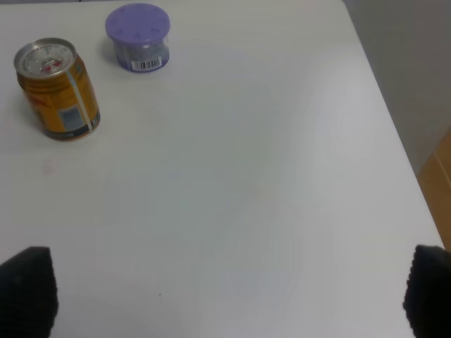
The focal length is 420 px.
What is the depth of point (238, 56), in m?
0.56
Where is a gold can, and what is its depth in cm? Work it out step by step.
Pixel: (58, 90)
Endpoints: (30, 103), (88, 72)
Span in pixels = sqrt((88 - 30)^2 + (103 - 72)^2) = 66 px
Real span ≈ 6.5 cm
Distance = focal length * real span / span in pixels = 420 * 6.5 / 66 = 41.4 cm
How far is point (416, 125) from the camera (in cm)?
102.6
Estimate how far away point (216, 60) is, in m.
0.56
